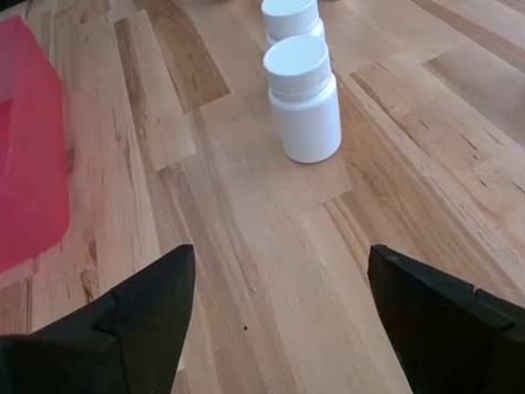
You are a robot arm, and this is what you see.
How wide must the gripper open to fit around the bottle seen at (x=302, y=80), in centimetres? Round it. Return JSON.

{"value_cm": 4}

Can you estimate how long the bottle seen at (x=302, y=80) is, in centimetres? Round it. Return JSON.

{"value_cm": 7}

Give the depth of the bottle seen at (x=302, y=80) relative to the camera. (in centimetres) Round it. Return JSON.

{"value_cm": 18}

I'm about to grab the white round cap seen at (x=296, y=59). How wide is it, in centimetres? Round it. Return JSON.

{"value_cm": 3}

